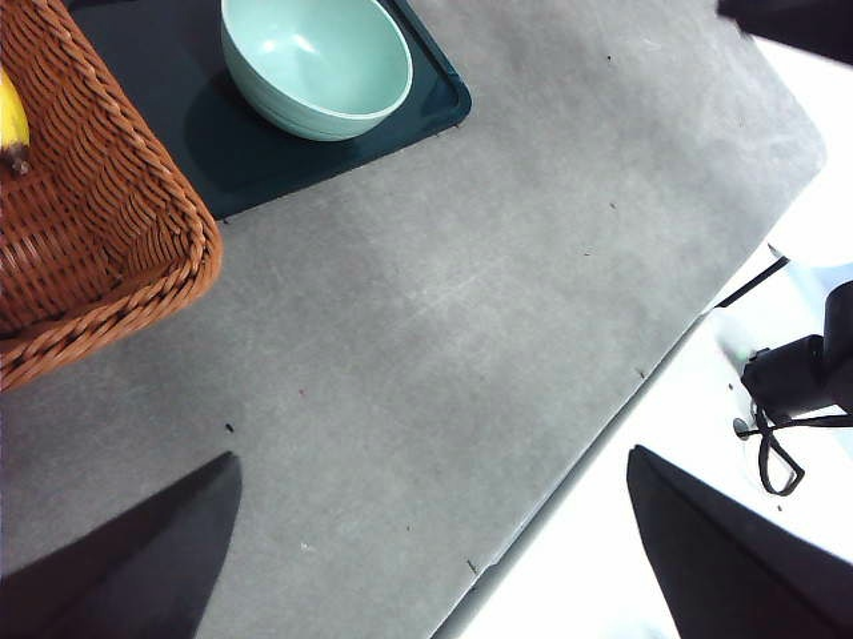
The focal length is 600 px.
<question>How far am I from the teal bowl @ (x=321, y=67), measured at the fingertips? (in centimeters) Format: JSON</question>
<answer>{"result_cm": 38.3}</answer>
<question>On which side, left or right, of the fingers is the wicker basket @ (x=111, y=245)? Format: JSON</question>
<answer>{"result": "left"}</answer>
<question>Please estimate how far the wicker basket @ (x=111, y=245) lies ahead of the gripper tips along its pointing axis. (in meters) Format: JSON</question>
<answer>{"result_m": 0.192}</answer>
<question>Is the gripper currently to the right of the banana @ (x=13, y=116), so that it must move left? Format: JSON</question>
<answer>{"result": true}</answer>
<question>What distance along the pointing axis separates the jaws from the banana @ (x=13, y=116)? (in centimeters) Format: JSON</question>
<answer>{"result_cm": 18.1}</answer>
